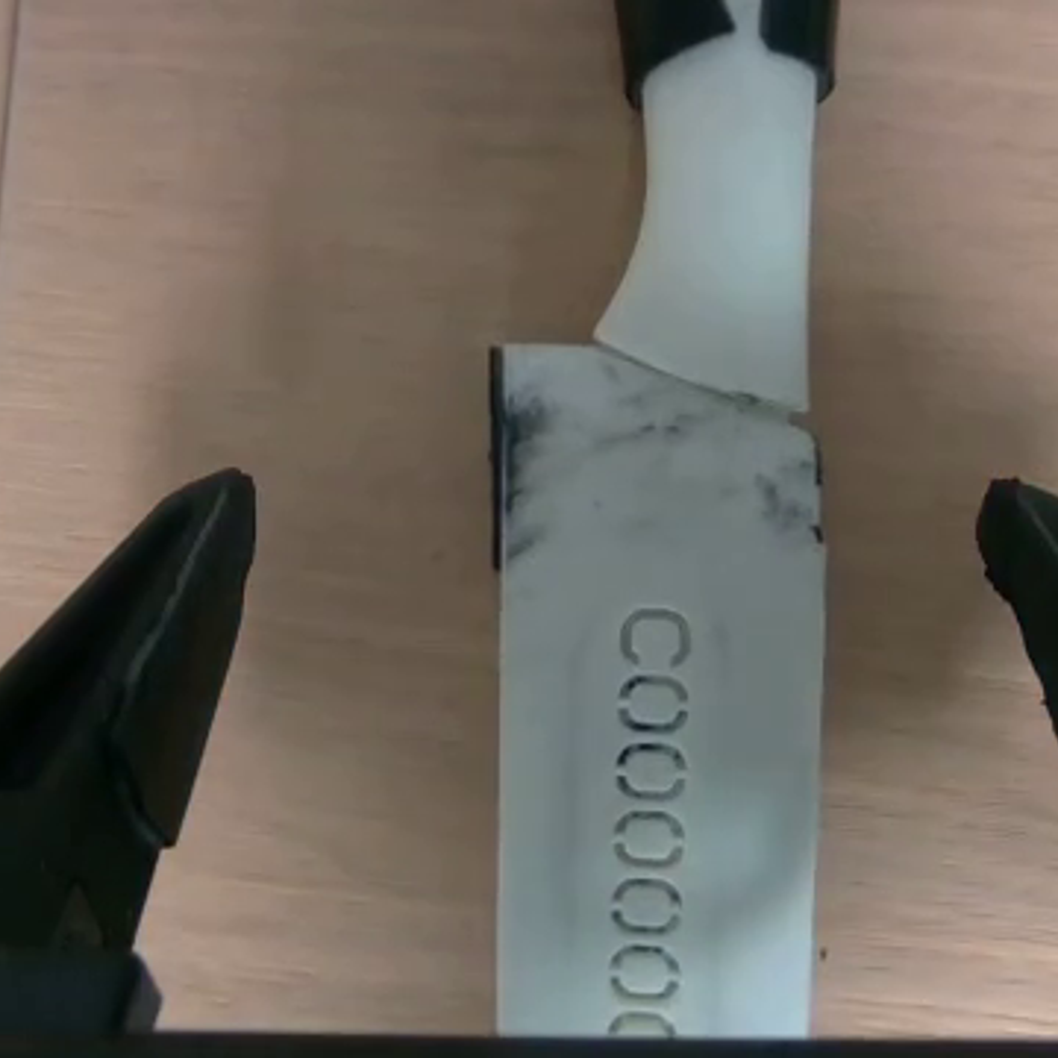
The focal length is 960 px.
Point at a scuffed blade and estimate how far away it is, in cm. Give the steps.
Pixel: (659, 471)
Edges: (504, 692), (818, 692)
Span in pixels = 818 − 504 = 314 px
Real span ≈ 3.8 cm
Depth = focal length × real span ÷ span in pixels = 960 × 3.8 ÷ 314 = 11.6 cm
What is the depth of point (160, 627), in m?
0.097
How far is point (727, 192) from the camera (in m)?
0.116
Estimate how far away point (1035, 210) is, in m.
0.131
